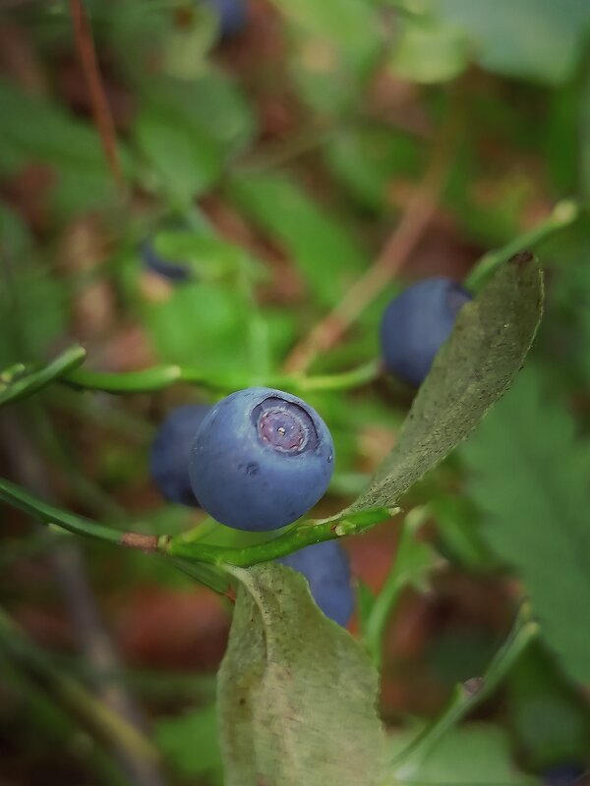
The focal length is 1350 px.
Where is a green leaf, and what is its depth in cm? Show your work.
Position in the image: (464, 377)
Endpoints: (362, 509), (537, 265)
Apparent size = sqrt((537 - 362)^2 + (509 - 265)^2) = 300 px
Real size ≈ 1.6 cm
Distance = focal length * real size / apparent size = 1350 * 1.6 / 300 = 7.2 cm
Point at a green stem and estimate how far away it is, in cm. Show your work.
Position in the image: (217, 381)
Endpoints: (61, 378), (380, 372)
Apparent size = sqrt((380 - 61)^2 + (378 - 372)^2) = 319 px
Real size ≈ 2.1 cm
Distance = focal length * real size / apparent size = 1350 * 2.1 / 319 = 8.9 cm
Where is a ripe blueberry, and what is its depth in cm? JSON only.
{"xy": [261, 460], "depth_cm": 7.0}
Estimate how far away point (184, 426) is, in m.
0.091
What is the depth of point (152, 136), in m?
0.123
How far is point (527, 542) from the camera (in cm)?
10.5
